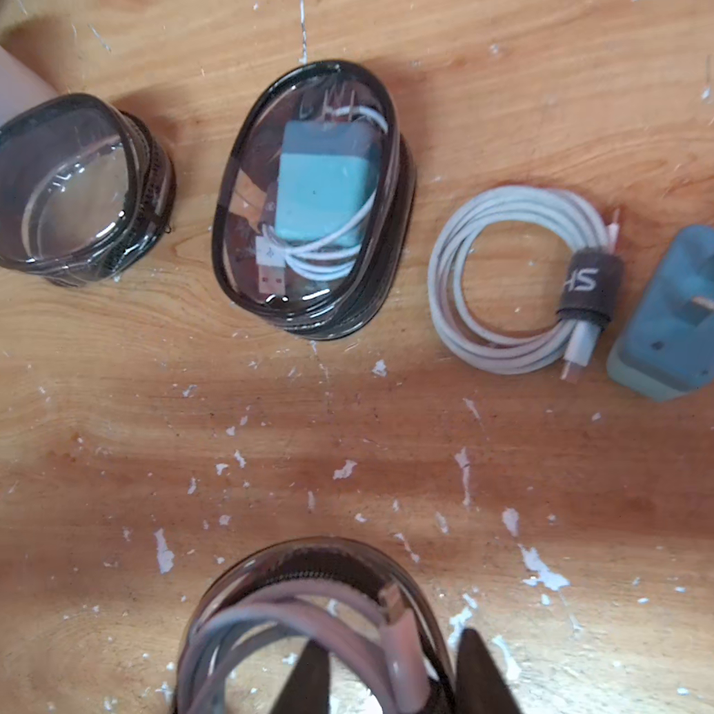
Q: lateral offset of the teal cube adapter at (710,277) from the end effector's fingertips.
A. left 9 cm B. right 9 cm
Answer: B
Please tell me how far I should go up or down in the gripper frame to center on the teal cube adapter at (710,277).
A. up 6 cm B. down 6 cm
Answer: A
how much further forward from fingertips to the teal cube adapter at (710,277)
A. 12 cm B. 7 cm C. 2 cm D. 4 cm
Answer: B
